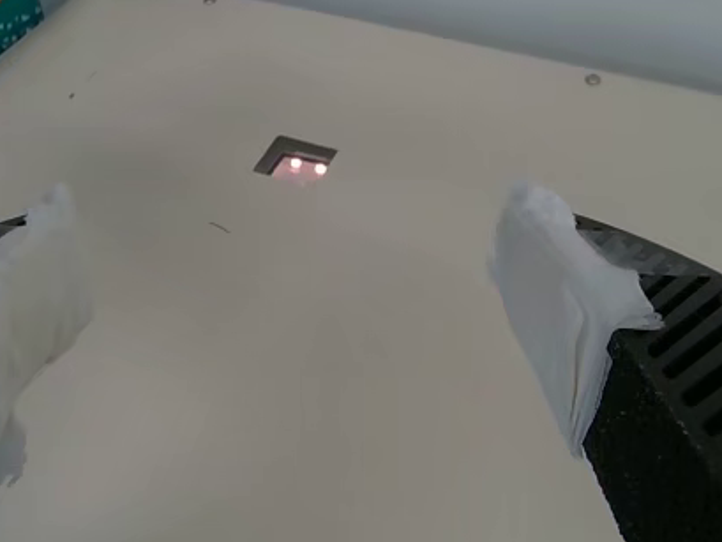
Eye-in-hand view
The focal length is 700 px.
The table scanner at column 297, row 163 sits 0.622 m from the camera.
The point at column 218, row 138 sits 0.646 m from the camera.
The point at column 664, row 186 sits 0.585 m from the camera.
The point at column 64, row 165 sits 0.634 m from the camera.
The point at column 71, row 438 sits 0.472 m from the camera.
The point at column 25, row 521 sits 0.439 m from the camera.
